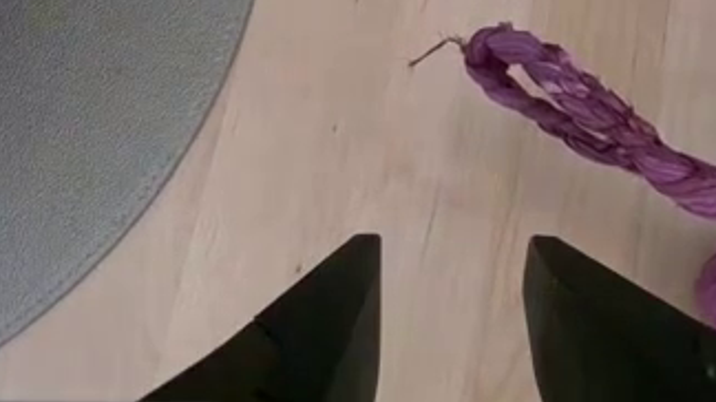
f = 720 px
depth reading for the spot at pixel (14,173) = 24.9 cm
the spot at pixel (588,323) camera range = 7.8 cm
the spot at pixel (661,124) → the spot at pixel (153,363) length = 18.5 cm
